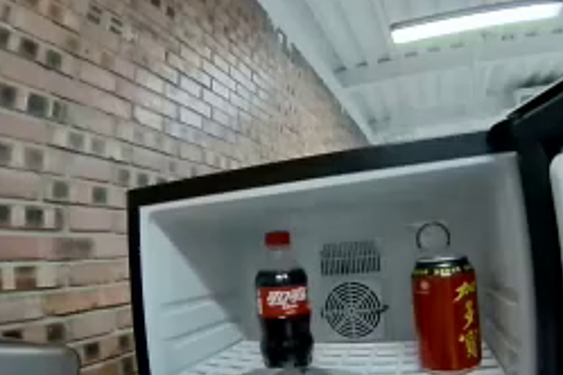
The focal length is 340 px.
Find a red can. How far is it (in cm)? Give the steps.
Position in the image: (444, 315)
Endpoints: (413, 320), (479, 314)
Size in the image = √((479 − 413)² + (320 − 314)²) = 66 px
True size ≈ 6.3 cm
Distance from the camera = focal length × true size ÷ size in the image = 340 × 6.3 ÷ 66 = 32.5 cm
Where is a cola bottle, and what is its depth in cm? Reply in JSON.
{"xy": [283, 301], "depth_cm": 35.9}
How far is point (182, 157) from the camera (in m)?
1.028
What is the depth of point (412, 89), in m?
3.451
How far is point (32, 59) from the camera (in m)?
0.575
